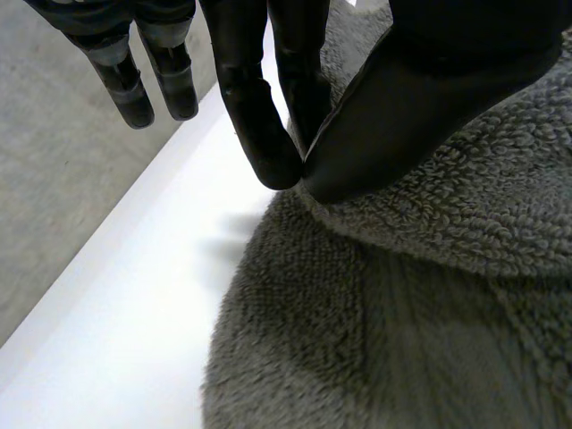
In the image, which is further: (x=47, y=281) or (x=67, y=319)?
(x=47, y=281)

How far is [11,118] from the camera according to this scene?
0.45 meters

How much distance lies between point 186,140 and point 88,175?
0.15 m

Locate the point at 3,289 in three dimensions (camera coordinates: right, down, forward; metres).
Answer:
(-0.371, 0.094, 0.455)

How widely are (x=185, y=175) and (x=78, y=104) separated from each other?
231 millimetres

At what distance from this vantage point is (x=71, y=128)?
0.49 meters

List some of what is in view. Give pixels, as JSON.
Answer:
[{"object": "towel", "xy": [403, 312]}]

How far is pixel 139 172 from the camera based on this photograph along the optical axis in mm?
555

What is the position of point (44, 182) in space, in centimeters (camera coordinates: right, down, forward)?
(-33.3, -4.8, 47.7)

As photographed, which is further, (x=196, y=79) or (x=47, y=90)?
(x=196, y=79)

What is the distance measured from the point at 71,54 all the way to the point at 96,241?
0.27 m

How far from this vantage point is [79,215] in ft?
1.66

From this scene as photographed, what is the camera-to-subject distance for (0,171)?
447 millimetres

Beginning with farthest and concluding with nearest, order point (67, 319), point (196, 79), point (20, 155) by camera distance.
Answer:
point (196, 79) > point (20, 155) > point (67, 319)

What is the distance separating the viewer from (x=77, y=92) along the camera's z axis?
49.7 centimetres

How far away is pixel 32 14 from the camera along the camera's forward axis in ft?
1.51

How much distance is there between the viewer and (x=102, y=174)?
523mm

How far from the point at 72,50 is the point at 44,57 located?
0.04m
